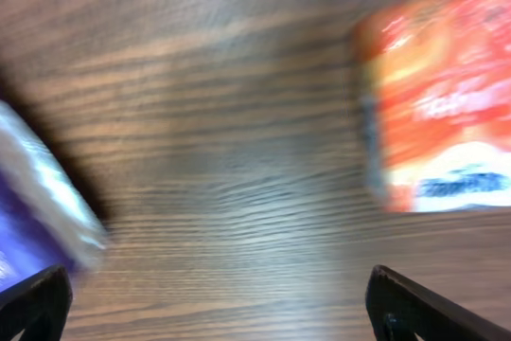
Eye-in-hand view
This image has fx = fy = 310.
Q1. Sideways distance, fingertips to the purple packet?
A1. left by 10.4 cm

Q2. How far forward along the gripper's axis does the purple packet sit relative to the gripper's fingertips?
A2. 5.4 cm

